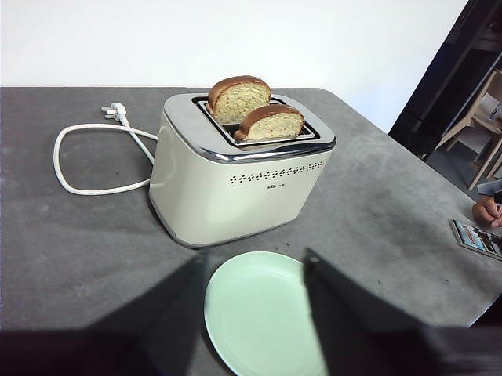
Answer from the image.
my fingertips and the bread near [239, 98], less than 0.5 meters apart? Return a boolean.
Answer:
True
